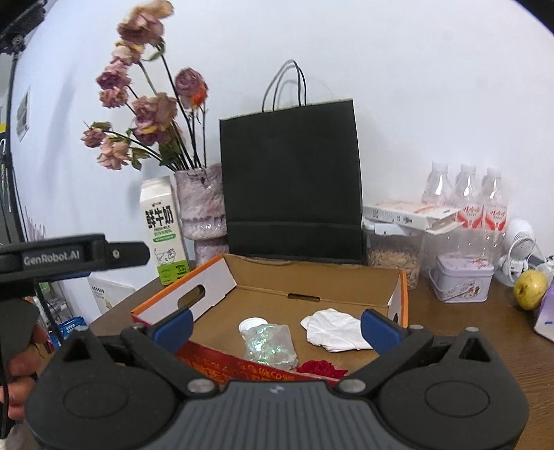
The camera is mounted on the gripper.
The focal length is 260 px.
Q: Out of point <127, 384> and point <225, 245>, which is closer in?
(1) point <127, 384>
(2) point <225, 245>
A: (1) point <127, 384>
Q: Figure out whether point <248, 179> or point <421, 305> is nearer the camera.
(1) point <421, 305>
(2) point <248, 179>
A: (1) point <421, 305>
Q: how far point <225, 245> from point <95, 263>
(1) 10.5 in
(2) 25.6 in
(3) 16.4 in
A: (3) 16.4 in
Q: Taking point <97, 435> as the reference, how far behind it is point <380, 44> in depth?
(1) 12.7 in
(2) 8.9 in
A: (1) 12.7 in
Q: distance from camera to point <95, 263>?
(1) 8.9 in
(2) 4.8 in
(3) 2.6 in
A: (2) 4.8 in
